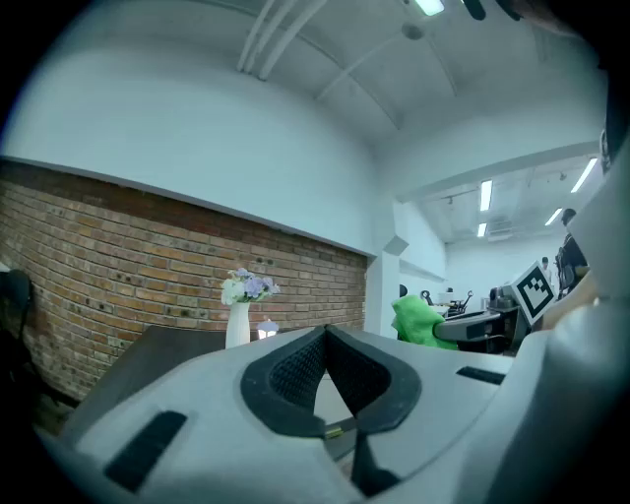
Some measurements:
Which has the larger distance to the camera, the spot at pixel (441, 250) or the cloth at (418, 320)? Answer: The spot at pixel (441, 250)
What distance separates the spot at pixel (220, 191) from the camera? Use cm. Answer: Approx. 65.9 centimetres
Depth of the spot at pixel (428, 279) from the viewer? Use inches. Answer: Approx. 118.0 inches
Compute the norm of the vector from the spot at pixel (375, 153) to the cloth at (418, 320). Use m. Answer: Approx. 2.269 metres
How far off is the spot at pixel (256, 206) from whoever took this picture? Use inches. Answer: Approx. 30.6 inches
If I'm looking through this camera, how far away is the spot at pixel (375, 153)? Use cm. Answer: Approx. 178.0 centimetres
